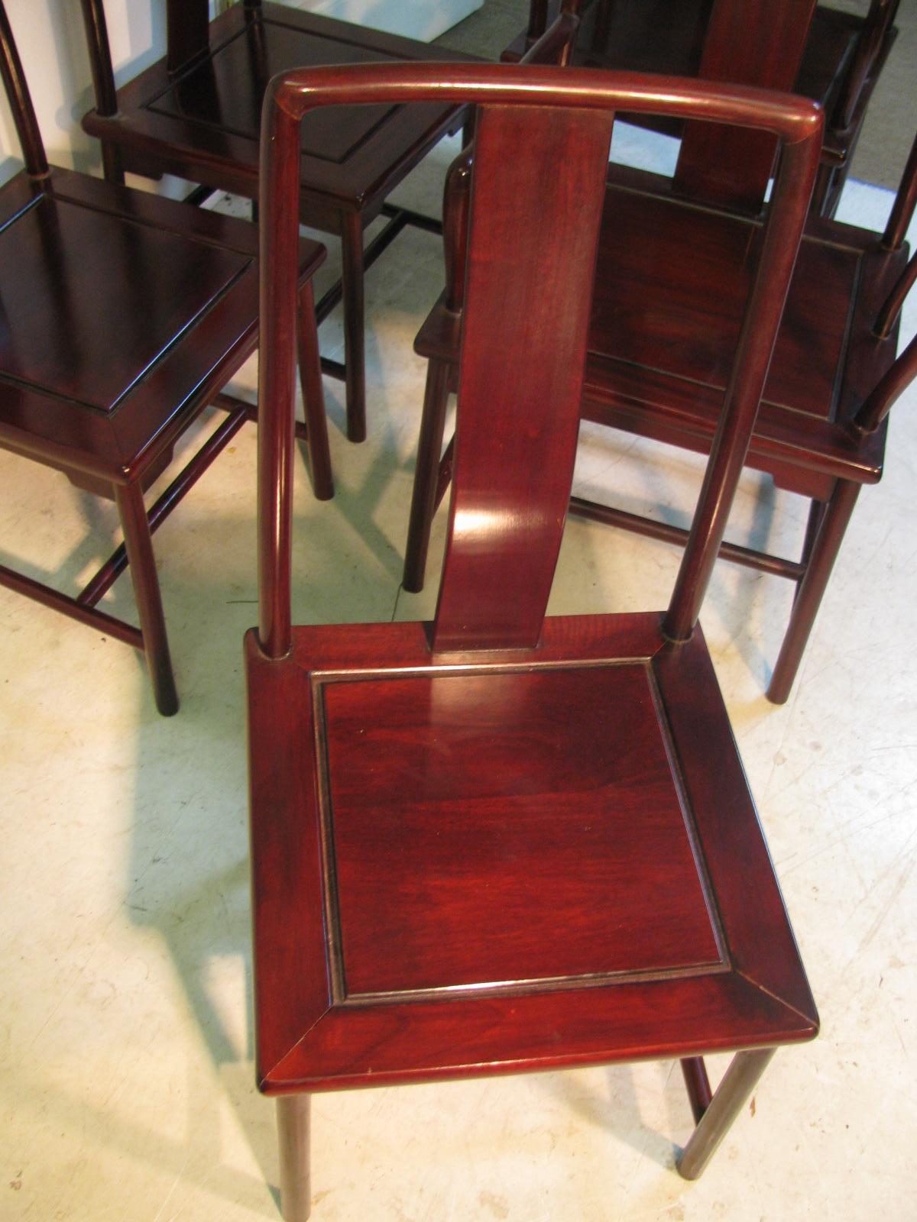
Q: Say the depth of pixel <113, 829>. No need to be exact. Write numbers in words.
A: Two hundred fourteen centimetres
Q: For this image, determine the depth of the vertical back slat near <521, 366>. No need to be exact. Write numbers in words.
A: One hundred sixty centimetres
Q: From where the camera is, is the chair leg near <427, 476> the more distant one compared to the chair back post near <278, 366>?
A: Yes
Q: Work out how far pixel <306, 1003> is from the camera's viewpoint. No need to be exact. Write numbers in words.
A: One hundred fifty-four centimetres
Q: How far are the vertical back slat near <521, 366> and the chair leg near <427, 476> from each other? No need to be exact. Write numbers in words.
A: Sixty-six centimetres
Q: Find the depth of pixel <2, 913>. No need to be exact. Write numbers in words.
A: Two hundred six centimetres
